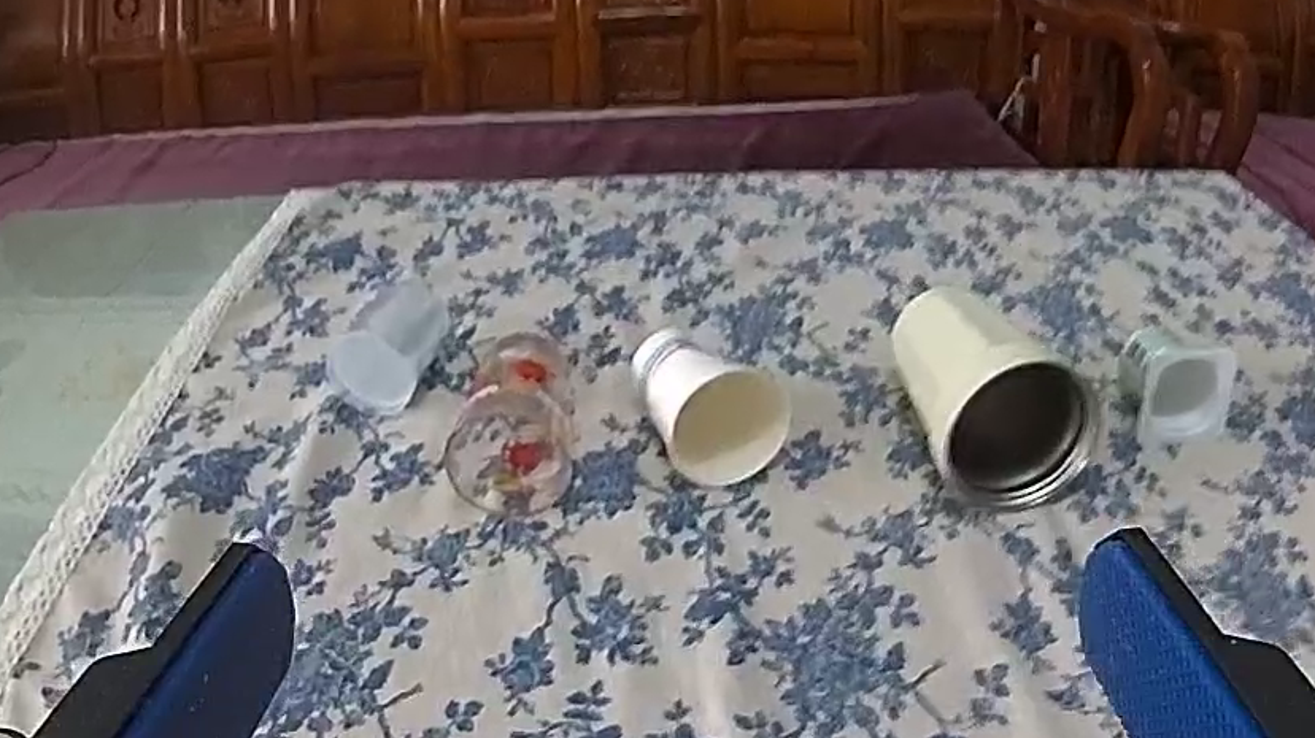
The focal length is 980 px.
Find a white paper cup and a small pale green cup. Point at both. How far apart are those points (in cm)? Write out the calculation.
White paper cup: at (707, 405), depth ≈ 51.1 cm
Small pale green cup: at (1179, 380), depth ≈ 53.5 cm
Offset across the image ≈ 28.6 cm
Depth offset = 53.5 - 51.1 = 2.4 cm
Total distance = √(offset across the image² + depth offset²) = √(28.6² + 2.4²) = 28.7 cm
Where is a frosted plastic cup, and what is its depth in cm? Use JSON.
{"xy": [389, 348], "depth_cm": 58.4}
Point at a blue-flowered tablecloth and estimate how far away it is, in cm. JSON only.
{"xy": [691, 697], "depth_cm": 39.6}
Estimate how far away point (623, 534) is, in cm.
49.3
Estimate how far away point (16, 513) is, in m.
0.483
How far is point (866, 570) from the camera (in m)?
0.466
